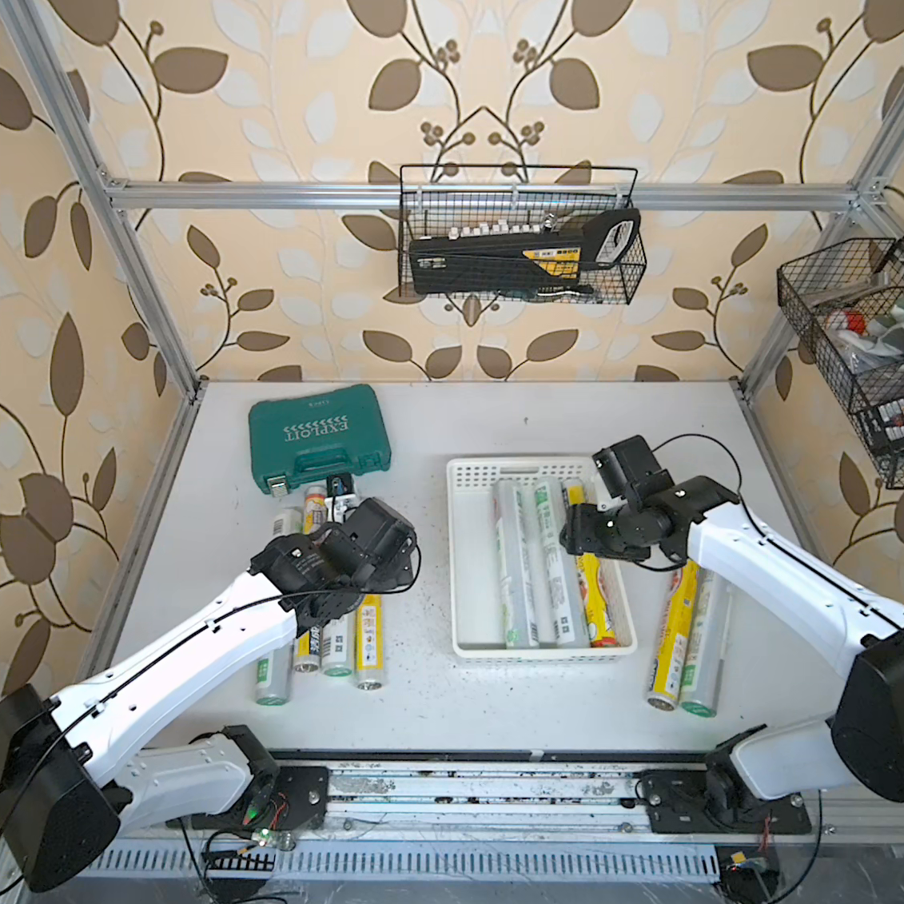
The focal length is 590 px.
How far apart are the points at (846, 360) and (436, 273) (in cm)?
54.5
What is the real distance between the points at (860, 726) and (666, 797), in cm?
38.4
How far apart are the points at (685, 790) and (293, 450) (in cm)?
78.0
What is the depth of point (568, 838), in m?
0.732
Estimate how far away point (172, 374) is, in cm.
121.5
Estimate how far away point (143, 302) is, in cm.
107.0
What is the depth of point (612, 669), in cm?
86.1
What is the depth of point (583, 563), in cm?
93.0
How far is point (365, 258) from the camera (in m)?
1.030
